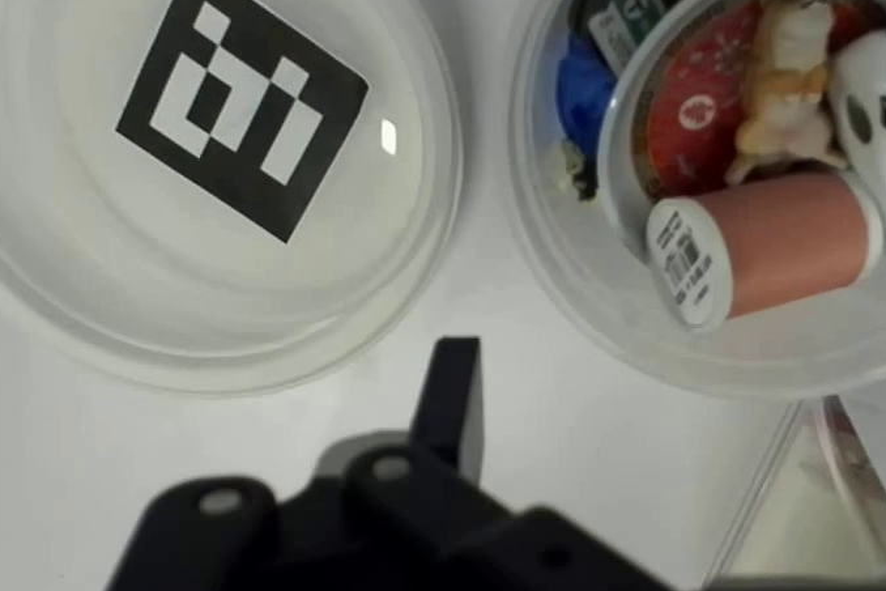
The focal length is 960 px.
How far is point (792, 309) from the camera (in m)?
0.214
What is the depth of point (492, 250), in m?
0.277
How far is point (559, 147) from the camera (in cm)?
21.1
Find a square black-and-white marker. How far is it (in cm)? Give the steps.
Position in the image: (245, 102)
Endpoints: (152, 44), (333, 161)
Size in pixels = √((333 − 152)² + (161 − 44)²) = 216 px
Physical size ≈ 5.5 cm
Depth = focal length × physical size / size in pixels = 960 × 5.5 / 216 = 24.4 cm
